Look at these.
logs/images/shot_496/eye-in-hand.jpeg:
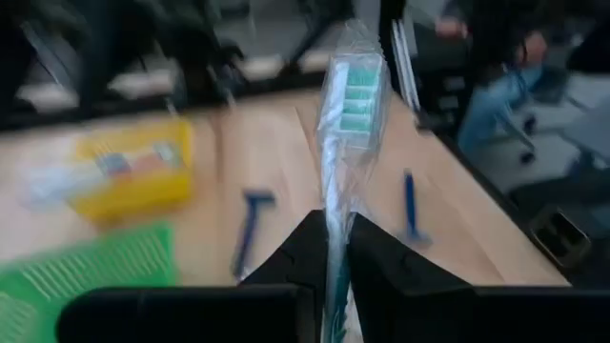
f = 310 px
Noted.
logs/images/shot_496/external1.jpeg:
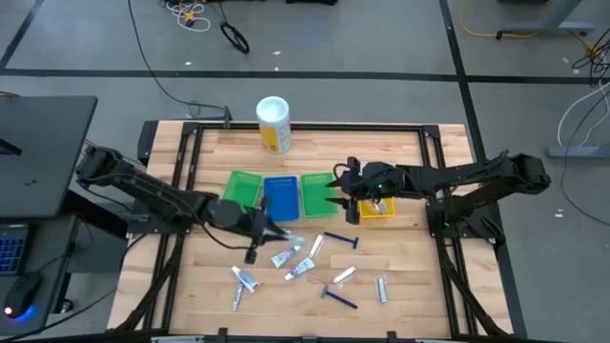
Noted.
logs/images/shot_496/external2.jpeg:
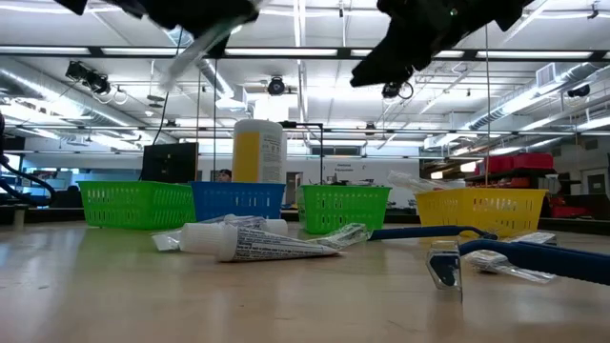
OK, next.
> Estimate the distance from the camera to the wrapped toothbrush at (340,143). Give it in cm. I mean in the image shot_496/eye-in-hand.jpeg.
11.6 cm
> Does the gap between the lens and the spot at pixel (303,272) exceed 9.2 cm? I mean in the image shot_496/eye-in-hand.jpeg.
No
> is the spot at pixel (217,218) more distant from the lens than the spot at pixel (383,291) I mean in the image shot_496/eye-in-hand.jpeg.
Yes
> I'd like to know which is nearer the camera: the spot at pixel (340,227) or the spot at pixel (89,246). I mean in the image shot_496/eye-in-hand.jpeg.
The spot at pixel (340,227)
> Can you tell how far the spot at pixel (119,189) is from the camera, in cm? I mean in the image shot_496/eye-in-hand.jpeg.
35.6 cm
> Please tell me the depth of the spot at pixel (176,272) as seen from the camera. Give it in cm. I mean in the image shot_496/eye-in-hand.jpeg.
31.6 cm
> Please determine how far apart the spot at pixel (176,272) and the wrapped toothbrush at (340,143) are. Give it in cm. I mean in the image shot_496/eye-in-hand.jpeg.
27.2 cm
